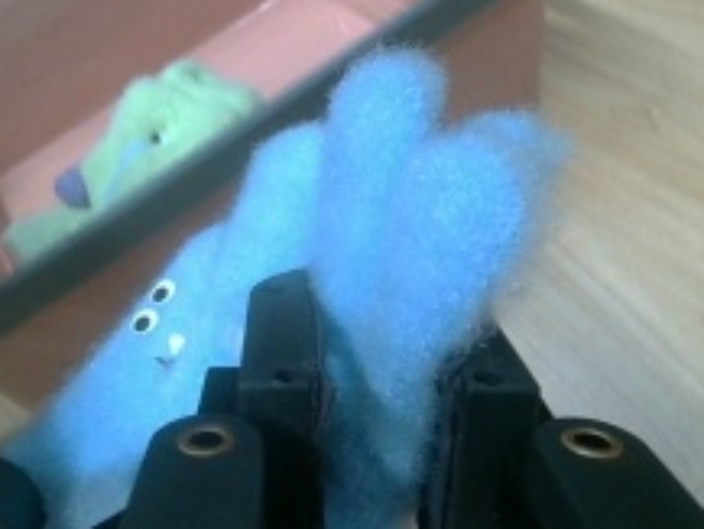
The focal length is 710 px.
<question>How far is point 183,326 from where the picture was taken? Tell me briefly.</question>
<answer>Depth: 11cm.</answer>
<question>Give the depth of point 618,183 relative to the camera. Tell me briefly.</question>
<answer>Looks like 28cm.</answer>
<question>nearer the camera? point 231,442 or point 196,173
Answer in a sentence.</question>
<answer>Point 231,442 is in front.</answer>
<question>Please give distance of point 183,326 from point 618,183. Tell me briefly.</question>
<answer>Looks like 22cm.</answer>
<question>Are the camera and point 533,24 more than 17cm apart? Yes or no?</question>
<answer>Yes.</answer>
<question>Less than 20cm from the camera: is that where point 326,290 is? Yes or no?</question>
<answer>Yes.</answer>
